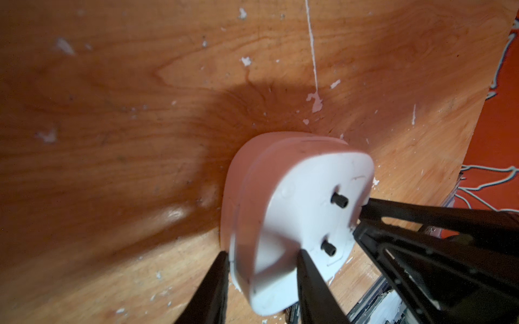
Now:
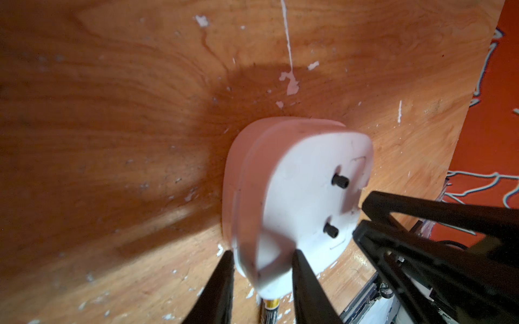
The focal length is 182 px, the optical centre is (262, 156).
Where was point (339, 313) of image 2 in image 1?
[351, 306]
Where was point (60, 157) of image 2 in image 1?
[142, 183]
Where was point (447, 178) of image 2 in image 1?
[461, 172]
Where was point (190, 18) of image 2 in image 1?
[237, 60]
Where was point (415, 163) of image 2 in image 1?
[429, 161]
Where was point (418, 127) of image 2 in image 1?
[432, 126]
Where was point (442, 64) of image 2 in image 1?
[457, 64]
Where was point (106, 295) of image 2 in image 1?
[169, 289]
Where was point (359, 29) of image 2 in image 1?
[377, 45]
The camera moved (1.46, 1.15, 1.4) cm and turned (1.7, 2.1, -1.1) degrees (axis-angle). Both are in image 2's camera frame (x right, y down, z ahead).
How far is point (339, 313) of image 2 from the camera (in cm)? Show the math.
Same point in image 1: (351, 306)
Lens distortion: small, but non-square pixels can throw off triangulation
Estimated depth ≈ 29.8 cm
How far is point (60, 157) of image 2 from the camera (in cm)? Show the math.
Same point in image 1: (142, 183)
Lens distortion: small
Without the rotation = (142, 183) rotated by (-1.7, -2.1, 1.1) degrees = (131, 187)
Shift in x = 131 - 60 = 71 px
Pixels from centre = 131 - 262 = -131 px
Depth = (focal length * move right - pixels from centre * move ahead) / shift = (182 * 1.46 - (-131) * 1.4) / 71 = (265.72 - (-183.4)) / 71 = 449.12 / 71 = 6.3 cm
